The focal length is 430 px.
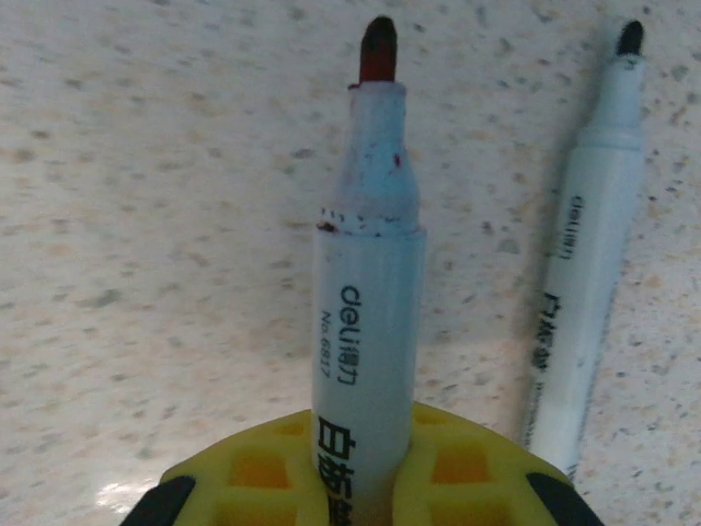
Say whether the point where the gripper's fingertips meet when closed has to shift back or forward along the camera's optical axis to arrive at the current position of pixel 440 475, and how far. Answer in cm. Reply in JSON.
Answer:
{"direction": "back", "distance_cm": 2.3}

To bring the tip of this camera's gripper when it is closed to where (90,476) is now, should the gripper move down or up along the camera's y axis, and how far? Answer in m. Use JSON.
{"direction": "down", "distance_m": 0.023}

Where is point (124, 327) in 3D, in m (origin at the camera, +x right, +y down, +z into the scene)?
(-0.058, 0.015, 0.109)

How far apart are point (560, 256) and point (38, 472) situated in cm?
14.8

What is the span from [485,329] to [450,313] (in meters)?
0.010

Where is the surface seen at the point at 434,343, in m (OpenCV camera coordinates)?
(0.021, 0.020, 0.111)

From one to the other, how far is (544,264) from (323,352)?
72 millimetres

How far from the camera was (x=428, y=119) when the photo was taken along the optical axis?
10.0 cm

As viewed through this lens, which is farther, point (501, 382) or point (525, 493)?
point (501, 382)

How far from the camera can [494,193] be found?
103mm

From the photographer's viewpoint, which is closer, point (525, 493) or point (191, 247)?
point (525, 493)

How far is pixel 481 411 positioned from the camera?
4.50 inches

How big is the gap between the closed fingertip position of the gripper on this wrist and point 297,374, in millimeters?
26

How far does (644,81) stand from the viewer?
9.9 centimetres

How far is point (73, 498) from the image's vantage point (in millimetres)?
118

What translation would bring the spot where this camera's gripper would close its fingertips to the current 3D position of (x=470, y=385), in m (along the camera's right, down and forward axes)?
(0.030, -0.004, 0.020)

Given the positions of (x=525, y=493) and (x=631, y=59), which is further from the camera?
(x=631, y=59)

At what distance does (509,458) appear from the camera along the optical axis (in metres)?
0.066

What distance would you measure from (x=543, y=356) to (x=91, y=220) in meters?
0.113

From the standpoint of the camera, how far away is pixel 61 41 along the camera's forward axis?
0.096 metres

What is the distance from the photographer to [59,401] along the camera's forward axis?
11.3cm

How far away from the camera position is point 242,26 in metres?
0.096

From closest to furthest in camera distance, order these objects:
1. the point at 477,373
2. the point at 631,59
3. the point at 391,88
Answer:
the point at 391,88
the point at 631,59
the point at 477,373

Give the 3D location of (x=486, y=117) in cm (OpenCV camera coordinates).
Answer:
(3.2, -3.5, 10.0)

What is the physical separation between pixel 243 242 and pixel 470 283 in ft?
0.188

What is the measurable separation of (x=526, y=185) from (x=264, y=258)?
0.066m

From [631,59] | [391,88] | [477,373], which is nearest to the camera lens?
[391,88]
